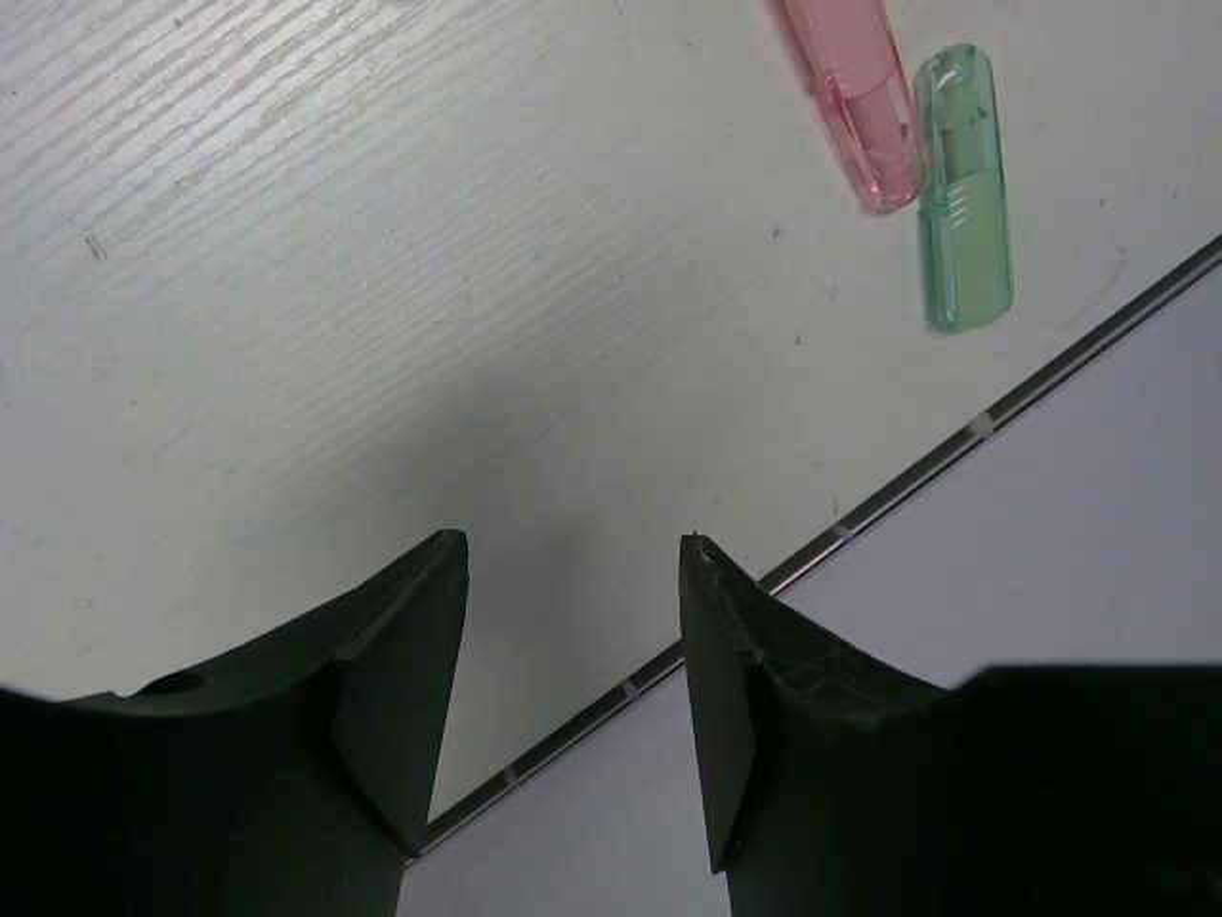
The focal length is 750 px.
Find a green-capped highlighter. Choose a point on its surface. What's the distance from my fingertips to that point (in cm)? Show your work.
Where the fingertips would meet: at (569, 550), depth ≈ 14.9 cm
Green-capped highlighter: at (965, 224), depth ≈ 23.4 cm
Forward = object depth − fingertip depth = 23.4 − 14.9 = 8.5 cm
Right of the fingertips ≈ 12.1 cm
Down from the fingertips ≈ -9.3 cm
Total distance = √(forward² + right² + down²) = √(8.5² + 12.1² + (-9.3)²) = 17.5 cm
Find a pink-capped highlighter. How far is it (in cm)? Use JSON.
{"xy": [846, 39], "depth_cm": 20.7}
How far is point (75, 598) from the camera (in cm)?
21.0
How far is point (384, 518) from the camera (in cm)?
22.6
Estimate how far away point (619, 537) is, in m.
0.249
